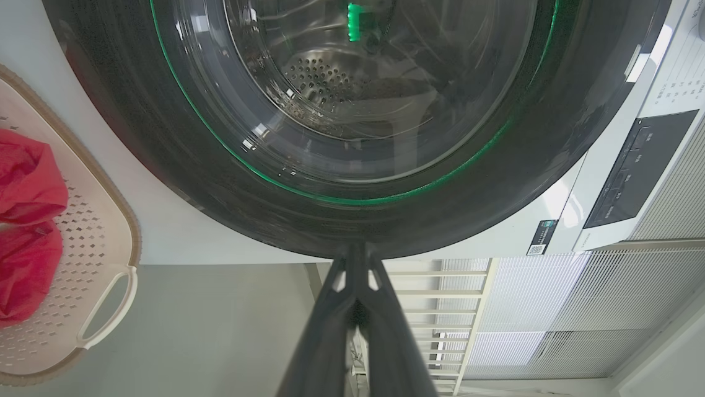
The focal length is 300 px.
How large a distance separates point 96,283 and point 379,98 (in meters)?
0.409

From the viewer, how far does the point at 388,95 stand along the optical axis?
318 millimetres

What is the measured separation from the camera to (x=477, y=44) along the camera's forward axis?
10.47 inches

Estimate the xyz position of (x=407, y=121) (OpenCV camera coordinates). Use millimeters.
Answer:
(60, -83, 329)

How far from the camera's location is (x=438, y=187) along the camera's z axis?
0.321 metres

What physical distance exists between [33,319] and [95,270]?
0.252 feet

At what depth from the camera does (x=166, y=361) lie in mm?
611

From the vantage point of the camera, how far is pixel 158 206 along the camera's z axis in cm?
40.0

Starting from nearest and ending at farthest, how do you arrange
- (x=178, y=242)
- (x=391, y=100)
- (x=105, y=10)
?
(x=105, y=10) < (x=391, y=100) < (x=178, y=242)

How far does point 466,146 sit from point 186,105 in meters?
0.271

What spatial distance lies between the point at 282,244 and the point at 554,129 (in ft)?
0.988

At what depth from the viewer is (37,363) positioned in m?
0.284

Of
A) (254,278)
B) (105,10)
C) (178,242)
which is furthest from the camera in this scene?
(254,278)

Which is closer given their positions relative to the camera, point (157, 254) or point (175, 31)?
point (175, 31)

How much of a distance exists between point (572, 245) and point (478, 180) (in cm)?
20.5

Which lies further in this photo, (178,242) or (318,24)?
(178,242)

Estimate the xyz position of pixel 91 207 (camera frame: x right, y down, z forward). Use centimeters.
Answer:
(-33.5, 1.2, 38.4)

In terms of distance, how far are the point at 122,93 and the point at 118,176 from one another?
15.0cm

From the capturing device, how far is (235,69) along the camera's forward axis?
1.022 feet

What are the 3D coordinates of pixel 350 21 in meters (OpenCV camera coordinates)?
(-0.002, -0.167, 0.285)

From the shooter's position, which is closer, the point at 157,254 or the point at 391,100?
the point at 391,100

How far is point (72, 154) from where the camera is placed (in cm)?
33.9

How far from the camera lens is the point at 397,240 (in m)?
0.346
